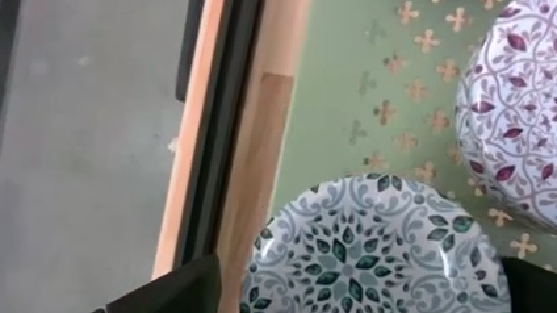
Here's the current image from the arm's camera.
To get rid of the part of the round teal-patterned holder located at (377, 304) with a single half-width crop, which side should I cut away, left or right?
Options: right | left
right
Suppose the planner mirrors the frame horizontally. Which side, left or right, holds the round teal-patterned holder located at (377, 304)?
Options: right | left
left
